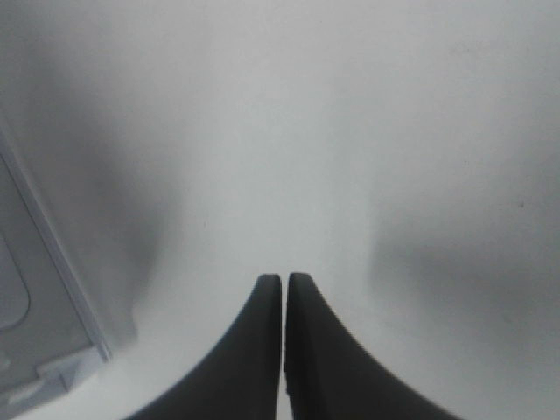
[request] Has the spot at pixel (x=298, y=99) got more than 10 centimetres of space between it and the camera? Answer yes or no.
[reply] Yes.
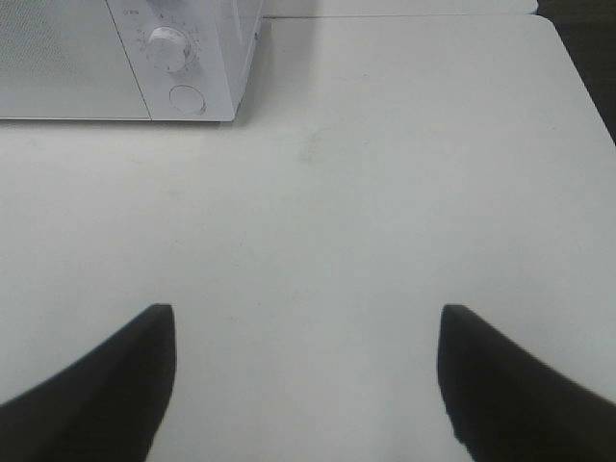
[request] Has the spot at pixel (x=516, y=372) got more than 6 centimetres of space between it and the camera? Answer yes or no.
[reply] Yes.
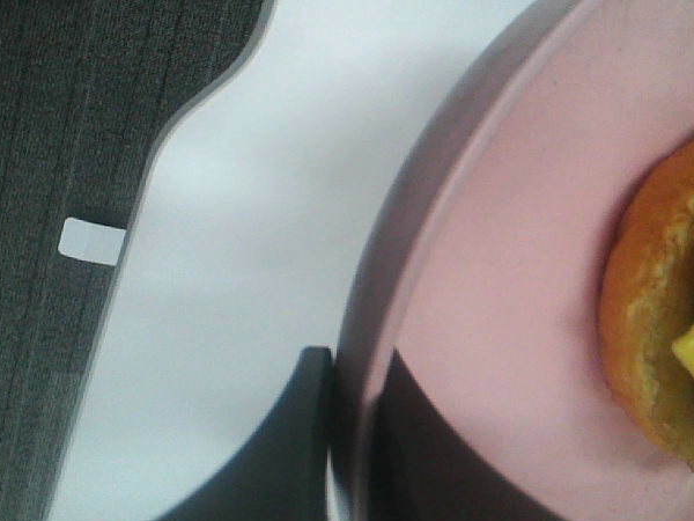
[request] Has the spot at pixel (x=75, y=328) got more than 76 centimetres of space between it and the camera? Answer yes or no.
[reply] Yes.
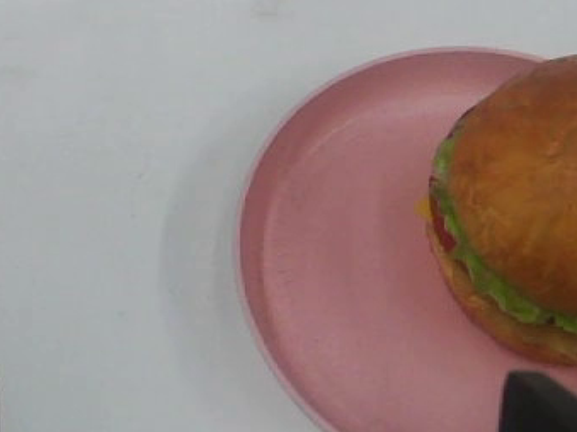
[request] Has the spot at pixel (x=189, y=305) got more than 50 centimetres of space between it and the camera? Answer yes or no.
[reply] No.
